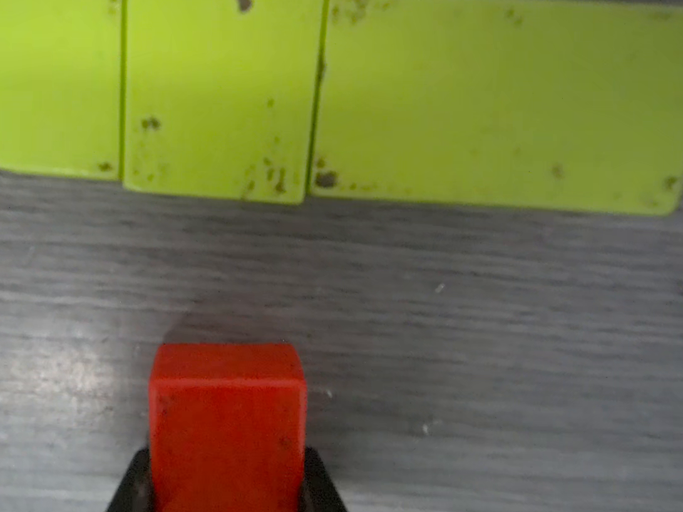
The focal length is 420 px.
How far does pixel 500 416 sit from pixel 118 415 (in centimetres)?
8.3

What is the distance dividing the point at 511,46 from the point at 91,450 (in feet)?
0.358

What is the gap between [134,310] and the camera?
0.079 meters

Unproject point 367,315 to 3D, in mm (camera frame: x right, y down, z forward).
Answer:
(4, 11, 90)

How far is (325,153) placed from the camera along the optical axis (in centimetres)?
7.0

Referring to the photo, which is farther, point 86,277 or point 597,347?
point 597,347

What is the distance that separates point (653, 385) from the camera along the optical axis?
0.360 feet

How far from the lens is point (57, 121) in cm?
5.7

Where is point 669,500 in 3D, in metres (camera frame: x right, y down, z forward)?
(0.070, 0.050, 0.120)

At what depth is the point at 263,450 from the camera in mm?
79

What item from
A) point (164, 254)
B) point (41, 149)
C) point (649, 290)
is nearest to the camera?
point (41, 149)

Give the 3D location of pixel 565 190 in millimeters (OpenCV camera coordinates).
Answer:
(36, -11, 83)

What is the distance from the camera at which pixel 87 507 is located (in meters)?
0.089

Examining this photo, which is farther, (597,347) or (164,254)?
(597,347)

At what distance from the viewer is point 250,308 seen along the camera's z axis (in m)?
0.084

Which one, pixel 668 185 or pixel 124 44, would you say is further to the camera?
pixel 668 185

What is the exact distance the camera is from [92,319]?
7.7cm

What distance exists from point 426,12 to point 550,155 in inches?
1.21

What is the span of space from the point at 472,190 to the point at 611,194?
2.4 centimetres

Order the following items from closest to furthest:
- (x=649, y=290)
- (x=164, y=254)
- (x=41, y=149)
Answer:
(x=41, y=149)
(x=164, y=254)
(x=649, y=290)

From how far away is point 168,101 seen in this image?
0.060 metres

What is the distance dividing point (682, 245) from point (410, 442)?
6.4 centimetres

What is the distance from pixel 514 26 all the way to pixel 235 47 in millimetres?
44
